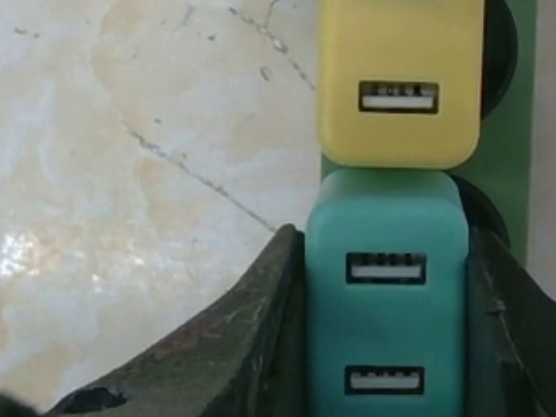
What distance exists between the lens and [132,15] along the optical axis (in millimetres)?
206

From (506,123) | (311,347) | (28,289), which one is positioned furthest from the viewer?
(28,289)

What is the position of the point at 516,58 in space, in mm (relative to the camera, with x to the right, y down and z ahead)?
(50, -31, 162)

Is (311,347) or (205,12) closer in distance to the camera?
(311,347)

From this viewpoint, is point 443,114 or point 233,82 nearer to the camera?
point 443,114

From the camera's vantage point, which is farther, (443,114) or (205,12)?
(205,12)

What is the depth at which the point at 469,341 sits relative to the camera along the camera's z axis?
4.71 inches

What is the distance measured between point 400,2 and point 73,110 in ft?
0.386

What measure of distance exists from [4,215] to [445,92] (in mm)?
139

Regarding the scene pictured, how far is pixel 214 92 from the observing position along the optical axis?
0.676 ft

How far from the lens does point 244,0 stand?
0.201 m

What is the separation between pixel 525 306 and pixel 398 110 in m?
0.036

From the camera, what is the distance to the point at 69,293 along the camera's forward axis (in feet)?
0.725

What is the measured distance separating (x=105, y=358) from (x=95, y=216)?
3.7cm

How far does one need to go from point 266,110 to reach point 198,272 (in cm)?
4.5

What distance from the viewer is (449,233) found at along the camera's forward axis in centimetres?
12.1

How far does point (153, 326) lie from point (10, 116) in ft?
0.211

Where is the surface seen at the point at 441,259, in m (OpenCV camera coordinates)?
(0.025, 0.008, 0.122)

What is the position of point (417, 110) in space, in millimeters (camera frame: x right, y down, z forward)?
(21, -15, 119)

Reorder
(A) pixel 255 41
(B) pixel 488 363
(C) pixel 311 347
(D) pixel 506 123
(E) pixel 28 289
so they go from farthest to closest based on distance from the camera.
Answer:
(E) pixel 28 289 > (A) pixel 255 41 > (D) pixel 506 123 > (C) pixel 311 347 > (B) pixel 488 363

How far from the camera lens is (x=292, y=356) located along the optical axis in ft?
0.317

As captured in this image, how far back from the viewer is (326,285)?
0.410ft

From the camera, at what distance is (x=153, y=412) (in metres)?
0.074
